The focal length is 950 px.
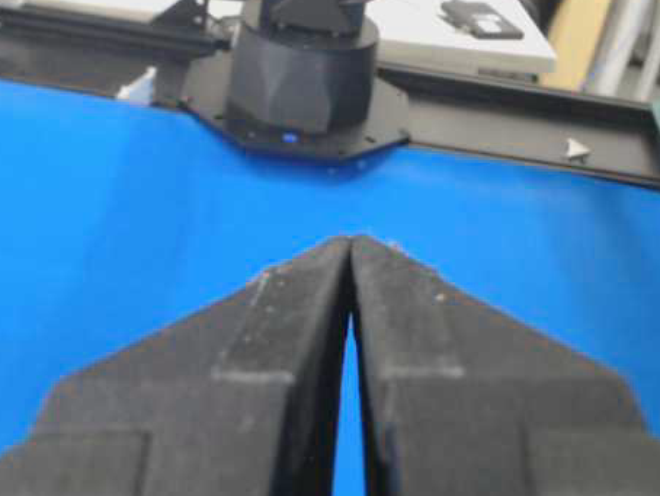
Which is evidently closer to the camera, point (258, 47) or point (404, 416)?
point (404, 416)

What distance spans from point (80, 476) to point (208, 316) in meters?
0.036

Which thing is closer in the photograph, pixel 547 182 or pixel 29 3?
pixel 547 182

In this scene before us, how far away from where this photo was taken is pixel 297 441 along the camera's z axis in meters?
0.098

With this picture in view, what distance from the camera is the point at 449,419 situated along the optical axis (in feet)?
0.273

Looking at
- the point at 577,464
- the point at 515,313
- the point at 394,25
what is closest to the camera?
the point at 577,464

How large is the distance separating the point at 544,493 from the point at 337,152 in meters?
0.707

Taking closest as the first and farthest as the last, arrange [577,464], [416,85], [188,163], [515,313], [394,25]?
[577,464] < [515,313] < [188,163] < [416,85] < [394,25]

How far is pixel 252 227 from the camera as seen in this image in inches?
27.04

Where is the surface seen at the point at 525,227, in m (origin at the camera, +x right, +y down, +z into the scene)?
(0.156, -0.016, 0.749)

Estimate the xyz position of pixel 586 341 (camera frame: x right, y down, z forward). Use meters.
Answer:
(0.173, 0.063, 0.635)

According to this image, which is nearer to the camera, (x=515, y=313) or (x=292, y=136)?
(x=515, y=313)

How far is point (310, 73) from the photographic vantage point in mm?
763

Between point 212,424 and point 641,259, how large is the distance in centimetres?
70.1

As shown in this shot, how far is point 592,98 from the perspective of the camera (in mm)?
962

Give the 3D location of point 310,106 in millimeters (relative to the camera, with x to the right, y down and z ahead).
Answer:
(-16, -117, 781)

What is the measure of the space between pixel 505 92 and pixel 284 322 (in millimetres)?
877

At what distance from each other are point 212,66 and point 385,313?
31.41 inches

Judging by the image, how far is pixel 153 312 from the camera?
23.18 inches

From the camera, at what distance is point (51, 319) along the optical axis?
568mm

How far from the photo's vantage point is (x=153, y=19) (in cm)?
95.7

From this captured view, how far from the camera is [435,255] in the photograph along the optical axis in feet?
2.280

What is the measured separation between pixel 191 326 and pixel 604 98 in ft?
3.049
